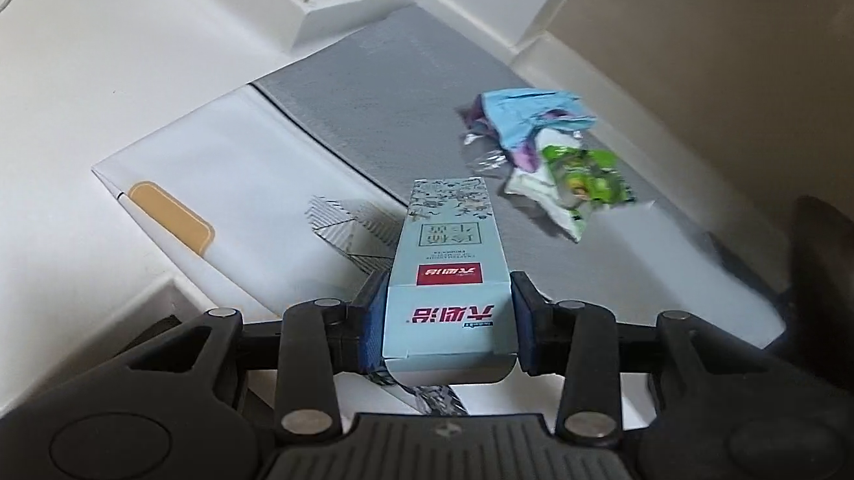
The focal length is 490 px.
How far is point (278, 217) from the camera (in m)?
0.271
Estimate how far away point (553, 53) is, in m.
0.640
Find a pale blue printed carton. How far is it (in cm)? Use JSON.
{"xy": [450, 328], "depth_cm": 12.5}
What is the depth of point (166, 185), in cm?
24.2
